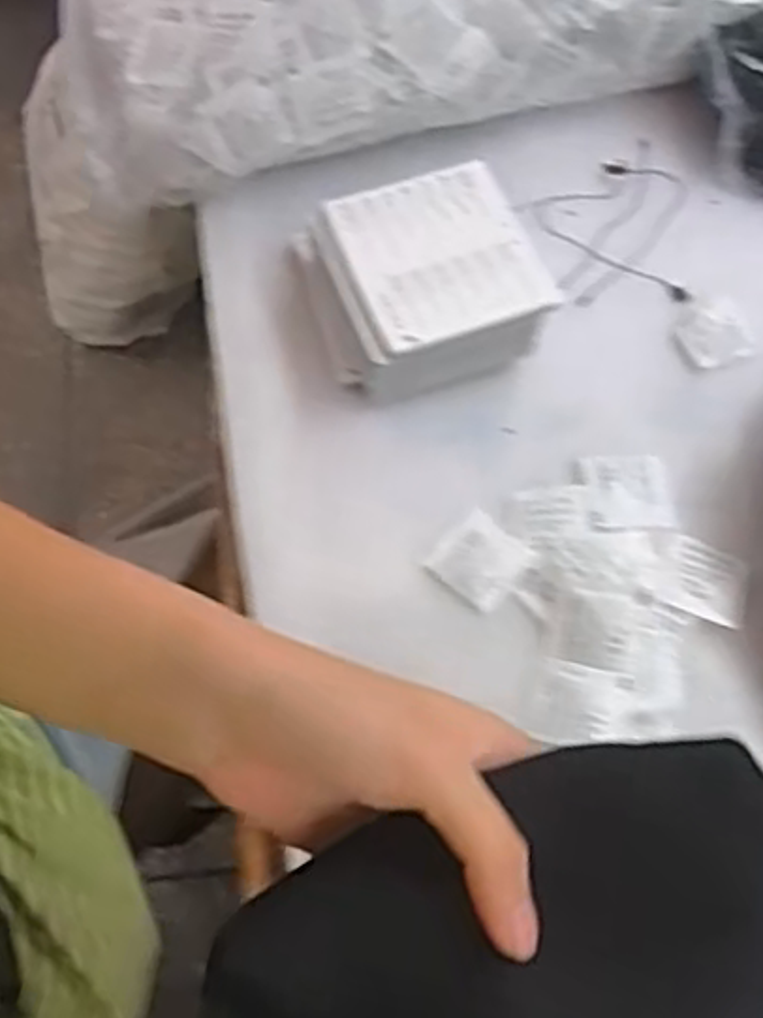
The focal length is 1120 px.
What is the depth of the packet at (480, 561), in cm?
53.3
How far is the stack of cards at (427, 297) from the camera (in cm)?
58.6
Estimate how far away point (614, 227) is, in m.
0.638
